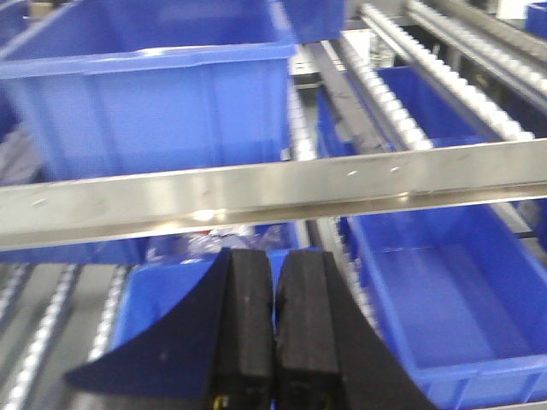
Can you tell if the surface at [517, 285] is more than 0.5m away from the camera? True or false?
True.
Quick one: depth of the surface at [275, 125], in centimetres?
Looks like 52.3cm.
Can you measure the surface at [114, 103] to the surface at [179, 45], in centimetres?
Straight line: 61.4cm.
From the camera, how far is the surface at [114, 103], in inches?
Its depth is about 20.3in.
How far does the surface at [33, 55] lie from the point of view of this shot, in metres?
I'd estimate 0.621m.
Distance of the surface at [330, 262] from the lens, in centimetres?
Somewhere near 10.9cm.
